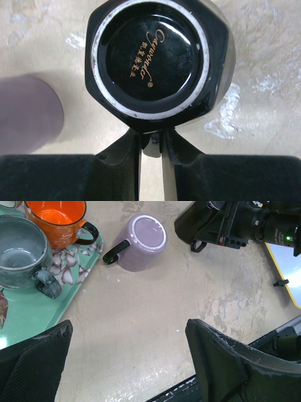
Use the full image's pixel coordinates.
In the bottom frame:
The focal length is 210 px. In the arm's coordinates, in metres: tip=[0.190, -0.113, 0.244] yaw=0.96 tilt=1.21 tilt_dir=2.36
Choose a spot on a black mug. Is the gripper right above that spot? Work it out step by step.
Black mug: at (202, 217)
Where the gripper would land: (81, 346)
Gap right in the image ≈ 0.210 m
Gap up in the image ≈ 0.265 m
Image right, in the arm's axes = (cos(yaw), sin(yaw)) = (cos(0.96), sin(0.96)) = (0.574, 0.819)
Image up, in the arm's axes = (-sin(yaw), cos(yaw)) = (-0.819, 0.574)
Move = gap right · image right + gap up · image up = 0.210 · (0.574, 0.819) + 0.265 · (-0.819, 0.574) = (-0.096, 0.324) m
Goal = tip + move = (0.190, -0.113) + (-0.096, 0.324) = (0.094, 0.211) m
Distance to move = √((-0.096)² + 0.324²) = 0.338 m
Lined up (within 0.02 m)? 0.338 ≥ 0.02, so no
